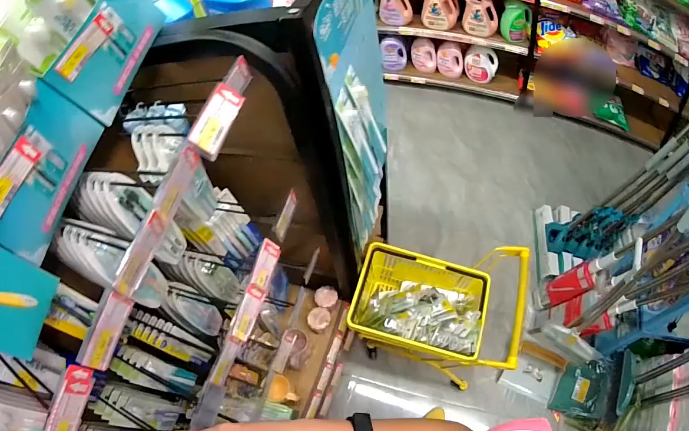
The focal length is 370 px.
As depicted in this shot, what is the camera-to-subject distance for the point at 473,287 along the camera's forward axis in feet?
3.91

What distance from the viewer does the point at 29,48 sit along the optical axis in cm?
27.3

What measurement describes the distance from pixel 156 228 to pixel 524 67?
8.599ft

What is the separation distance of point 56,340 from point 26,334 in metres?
0.19

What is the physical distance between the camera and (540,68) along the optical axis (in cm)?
214.2

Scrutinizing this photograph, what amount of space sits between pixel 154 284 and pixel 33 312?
276 millimetres

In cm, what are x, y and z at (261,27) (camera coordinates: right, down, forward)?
(-11.3, -29.9, 51.1)

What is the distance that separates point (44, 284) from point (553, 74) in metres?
2.86

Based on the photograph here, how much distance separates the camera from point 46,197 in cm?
33.3

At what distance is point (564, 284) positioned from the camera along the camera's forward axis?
1.41 metres

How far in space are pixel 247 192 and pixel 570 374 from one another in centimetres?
166.8

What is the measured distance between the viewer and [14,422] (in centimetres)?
30.1

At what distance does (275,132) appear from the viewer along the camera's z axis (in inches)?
33.28

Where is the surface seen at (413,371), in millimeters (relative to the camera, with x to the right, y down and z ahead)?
(331, 662, 1481)

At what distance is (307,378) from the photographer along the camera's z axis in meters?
1.12

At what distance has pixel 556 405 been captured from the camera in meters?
1.34

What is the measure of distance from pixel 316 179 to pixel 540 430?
1.868ft

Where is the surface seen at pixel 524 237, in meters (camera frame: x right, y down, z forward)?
(1.088, 0.105, 1.985)
